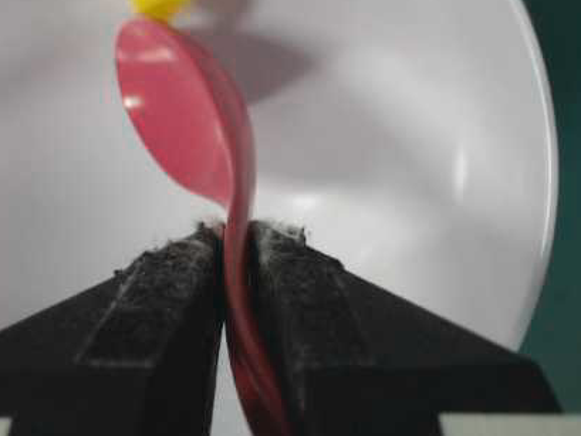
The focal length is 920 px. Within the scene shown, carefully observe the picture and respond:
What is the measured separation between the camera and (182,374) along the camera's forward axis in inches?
4.23

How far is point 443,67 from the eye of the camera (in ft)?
0.66

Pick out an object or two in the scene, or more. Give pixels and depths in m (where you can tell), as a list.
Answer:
- scoop (185,125)
- bowl (401,67): 0.212 m

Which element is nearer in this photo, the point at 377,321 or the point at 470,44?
the point at 377,321

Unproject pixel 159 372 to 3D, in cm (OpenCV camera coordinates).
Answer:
(-1.3, 1.6, 9.3)

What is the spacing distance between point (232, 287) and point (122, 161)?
0.374 ft

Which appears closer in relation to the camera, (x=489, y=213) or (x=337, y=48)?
(x=489, y=213)

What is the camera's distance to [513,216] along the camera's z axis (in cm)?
18.0

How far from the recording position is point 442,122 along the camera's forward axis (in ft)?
0.67

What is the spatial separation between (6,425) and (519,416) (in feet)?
0.14

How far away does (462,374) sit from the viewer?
8.5cm

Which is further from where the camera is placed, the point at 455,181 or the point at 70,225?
the point at 70,225

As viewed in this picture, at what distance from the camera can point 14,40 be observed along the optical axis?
0.22 meters

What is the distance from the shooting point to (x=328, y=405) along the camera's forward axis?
0.266ft

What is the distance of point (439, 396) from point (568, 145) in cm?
16.4

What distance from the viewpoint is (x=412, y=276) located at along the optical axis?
0.684 ft

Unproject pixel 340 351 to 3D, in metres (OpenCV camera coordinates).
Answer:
(0.005, 0.013, 0.093)

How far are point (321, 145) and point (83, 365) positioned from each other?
5.69 inches
